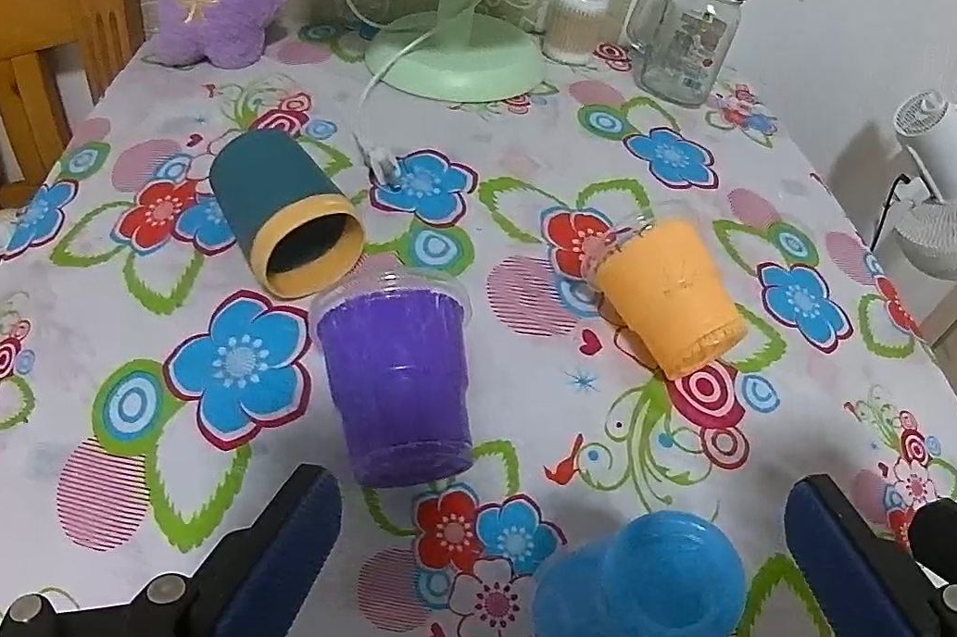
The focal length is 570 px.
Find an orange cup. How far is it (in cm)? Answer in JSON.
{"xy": [657, 272], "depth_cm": 29.5}
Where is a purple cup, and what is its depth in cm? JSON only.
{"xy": [390, 330], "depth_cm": 22.6}
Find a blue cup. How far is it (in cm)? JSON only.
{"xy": [642, 603], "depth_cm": 16.3}
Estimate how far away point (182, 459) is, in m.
0.226
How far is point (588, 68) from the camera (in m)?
0.565
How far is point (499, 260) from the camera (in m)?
0.353
